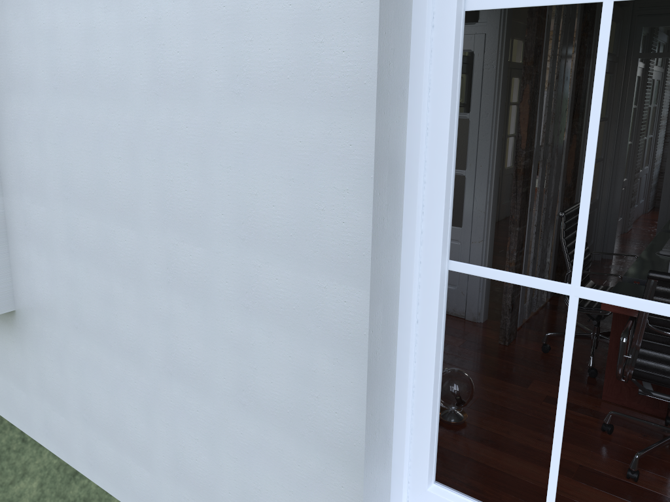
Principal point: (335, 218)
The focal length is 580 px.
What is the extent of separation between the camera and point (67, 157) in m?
2.34

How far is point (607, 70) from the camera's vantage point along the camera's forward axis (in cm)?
558

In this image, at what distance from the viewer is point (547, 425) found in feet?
10.4

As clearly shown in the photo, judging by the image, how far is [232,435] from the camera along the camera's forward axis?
201cm

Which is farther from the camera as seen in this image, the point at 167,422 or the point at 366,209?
the point at 167,422

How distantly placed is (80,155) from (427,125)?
62.5 inches

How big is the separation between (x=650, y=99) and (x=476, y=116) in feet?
16.1

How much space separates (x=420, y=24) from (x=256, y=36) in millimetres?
607

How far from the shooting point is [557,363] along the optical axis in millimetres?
3904

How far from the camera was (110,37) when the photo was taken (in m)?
2.04

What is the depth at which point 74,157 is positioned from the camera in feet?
7.56

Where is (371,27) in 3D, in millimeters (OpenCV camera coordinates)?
(89, -466, 1413)

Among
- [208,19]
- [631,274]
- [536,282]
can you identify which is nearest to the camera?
[536,282]

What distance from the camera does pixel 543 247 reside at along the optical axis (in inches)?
184

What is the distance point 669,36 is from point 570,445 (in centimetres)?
456

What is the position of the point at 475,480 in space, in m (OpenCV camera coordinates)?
(0.66, 1.23, 2.72)

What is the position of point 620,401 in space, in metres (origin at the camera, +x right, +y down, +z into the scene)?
(1.66, 1.07, 3.38)

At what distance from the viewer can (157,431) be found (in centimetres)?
228

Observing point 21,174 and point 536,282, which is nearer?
point 536,282

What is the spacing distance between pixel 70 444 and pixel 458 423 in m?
1.97

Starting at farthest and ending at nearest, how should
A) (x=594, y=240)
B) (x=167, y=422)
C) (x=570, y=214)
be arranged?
(x=594, y=240), (x=570, y=214), (x=167, y=422)

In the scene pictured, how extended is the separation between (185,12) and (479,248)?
126 inches

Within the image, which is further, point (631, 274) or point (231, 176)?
point (631, 274)
